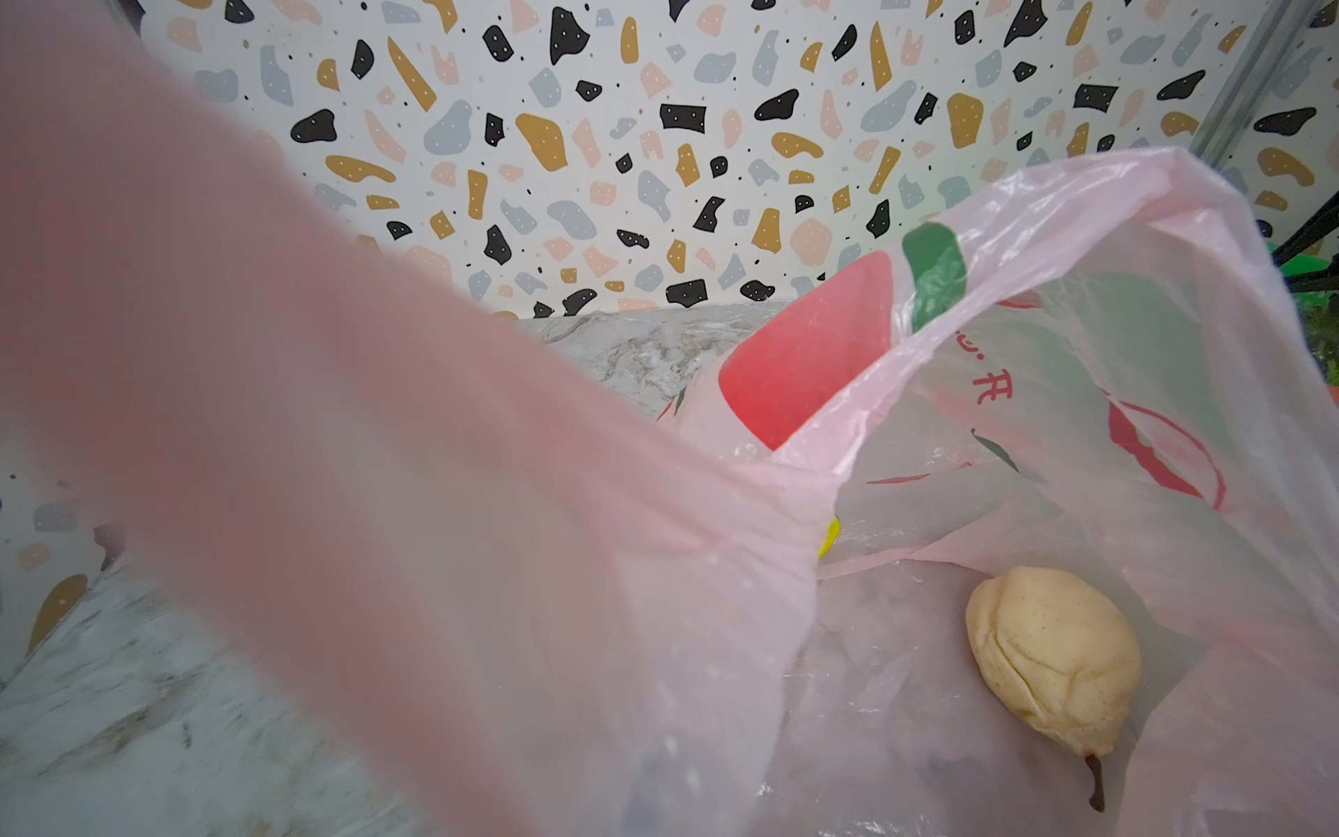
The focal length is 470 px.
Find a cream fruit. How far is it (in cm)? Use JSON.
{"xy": [1054, 656], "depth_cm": 22.6}
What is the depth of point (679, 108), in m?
0.522
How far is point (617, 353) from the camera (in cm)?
53.8
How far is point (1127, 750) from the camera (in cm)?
23.9
